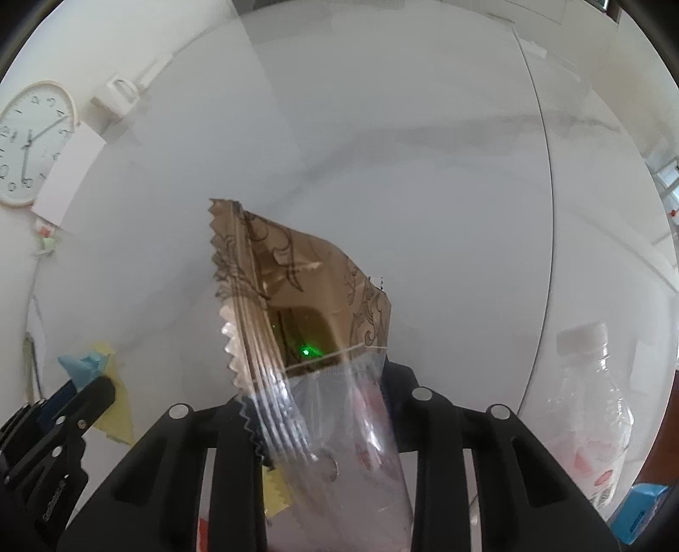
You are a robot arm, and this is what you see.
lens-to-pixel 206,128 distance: 22 cm.
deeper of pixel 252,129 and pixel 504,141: Pixel 252,129.
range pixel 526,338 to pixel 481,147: 14 cm.
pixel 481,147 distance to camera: 16 cm.
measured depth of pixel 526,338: 12 cm.
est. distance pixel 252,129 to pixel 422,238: 18 cm.
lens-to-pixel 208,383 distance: 14 cm.
